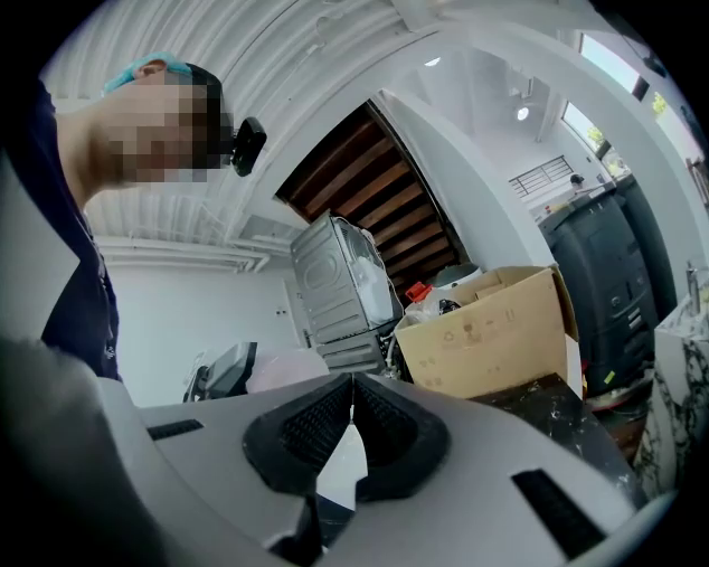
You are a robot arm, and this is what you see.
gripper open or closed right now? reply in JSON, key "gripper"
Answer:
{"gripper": "closed"}
Now find how far the point at (291,368) is from pixel (337,166). Use centimeters. Roughly is fine.
Answer:
The distance is about 182 cm.
Which of pixel (339,340) and pixel (287,201) is at the greater distance from the camera?
Answer:
Pixel (287,201).
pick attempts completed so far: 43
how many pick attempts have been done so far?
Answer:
43 pick attempts have been completed so far.
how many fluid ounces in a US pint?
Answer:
A US pint is 16 US fluid ounces.
Does the camera see pixel (337,166) from a shorter distance than the point at (291,368)? True or false?
Answer:
False
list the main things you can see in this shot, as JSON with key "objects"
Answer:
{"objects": ["person", "cardboard box", "large dark bins", "silver appliance", "dark countertop", "wooden slatted panel", "ceiling light", "gripper"]}
I wonder if pixel (460,359) is further away from the camera than pixel (287,253). True or false?
Answer:
False
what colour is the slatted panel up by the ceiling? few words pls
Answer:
dark reddish brown
